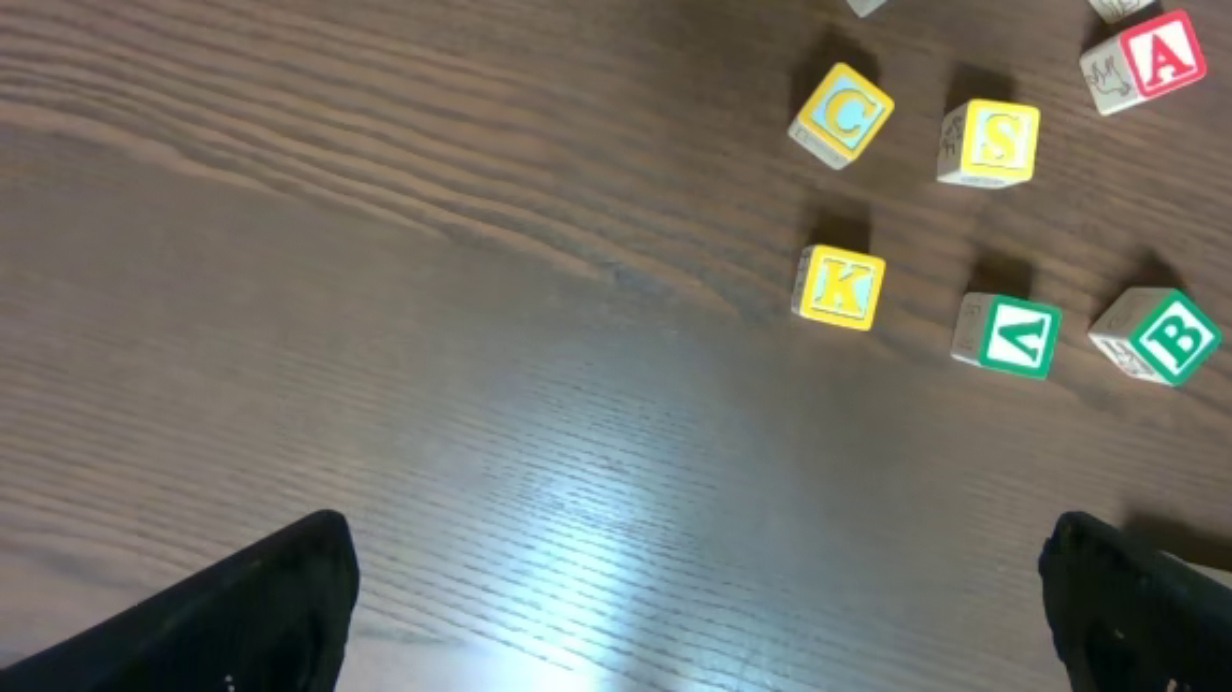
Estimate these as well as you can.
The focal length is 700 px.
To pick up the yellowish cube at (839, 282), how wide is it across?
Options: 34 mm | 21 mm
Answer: 34 mm
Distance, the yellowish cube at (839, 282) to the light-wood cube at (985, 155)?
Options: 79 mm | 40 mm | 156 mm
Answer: 79 mm
